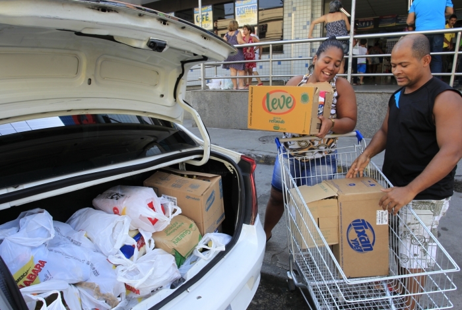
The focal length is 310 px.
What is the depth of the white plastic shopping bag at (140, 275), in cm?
164.2
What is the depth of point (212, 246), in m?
1.935
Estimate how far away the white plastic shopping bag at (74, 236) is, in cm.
177.2
